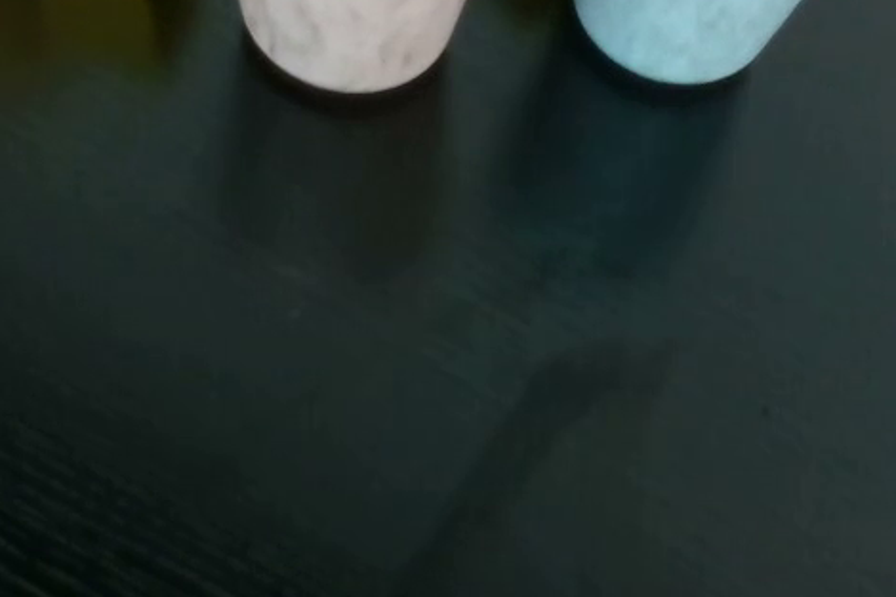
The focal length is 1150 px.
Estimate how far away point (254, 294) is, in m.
0.301
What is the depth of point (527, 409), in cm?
29.9
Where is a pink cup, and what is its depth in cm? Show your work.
Position in the image: (353, 16)
Endpoints: (244, 17), (458, 17)
Size in pixels = 458 - 244 = 214 px
True size ≈ 6.0 cm
Depth = focal length * true size / size in pixels = 1150 * 6.0 / 214 = 32.2 cm
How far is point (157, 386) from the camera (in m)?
0.286
